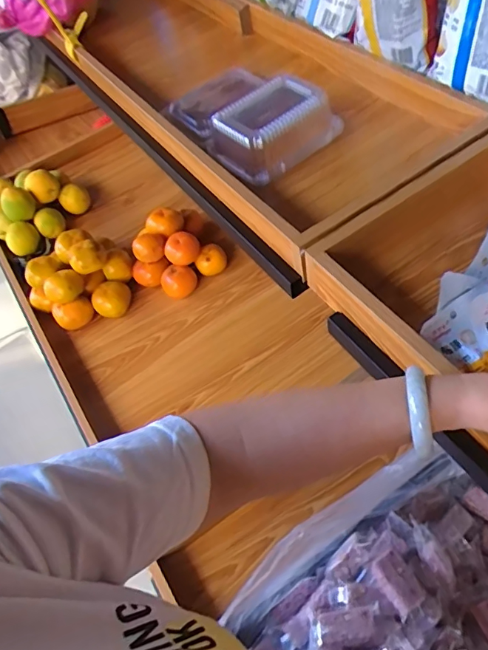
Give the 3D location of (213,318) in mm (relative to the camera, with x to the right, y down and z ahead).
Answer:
(-70, -14, 1067)

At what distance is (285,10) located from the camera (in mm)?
861

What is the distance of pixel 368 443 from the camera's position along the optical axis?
35.6 centimetres

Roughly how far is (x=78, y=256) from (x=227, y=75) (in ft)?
1.673

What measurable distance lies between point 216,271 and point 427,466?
65.0 cm

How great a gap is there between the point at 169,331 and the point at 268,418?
72.4 cm

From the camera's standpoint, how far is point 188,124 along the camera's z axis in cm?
75.8

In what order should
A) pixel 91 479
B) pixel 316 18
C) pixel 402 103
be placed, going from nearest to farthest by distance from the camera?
pixel 91 479 < pixel 402 103 < pixel 316 18

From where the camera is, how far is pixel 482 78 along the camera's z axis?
0.577 m

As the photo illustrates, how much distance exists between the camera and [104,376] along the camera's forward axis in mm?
1006

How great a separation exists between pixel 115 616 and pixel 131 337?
0.843m

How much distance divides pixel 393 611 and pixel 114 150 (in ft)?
4.811

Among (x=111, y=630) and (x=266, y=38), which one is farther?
(x=266, y=38)

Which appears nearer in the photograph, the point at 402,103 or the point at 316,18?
the point at 402,103

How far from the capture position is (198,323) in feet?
3.494

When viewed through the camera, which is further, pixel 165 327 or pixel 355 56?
pixel 165 327

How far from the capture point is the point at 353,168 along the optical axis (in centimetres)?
65.6

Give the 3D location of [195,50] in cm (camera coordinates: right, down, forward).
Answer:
(-9.6, -54.5, 94.3)

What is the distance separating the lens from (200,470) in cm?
34.4

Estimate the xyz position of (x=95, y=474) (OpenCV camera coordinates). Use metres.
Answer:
(-0.097, 0.098, 0.305)

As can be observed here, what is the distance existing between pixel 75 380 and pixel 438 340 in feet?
2.688

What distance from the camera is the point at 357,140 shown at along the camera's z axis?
0.689 metres

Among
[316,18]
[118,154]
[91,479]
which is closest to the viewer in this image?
[91,479]
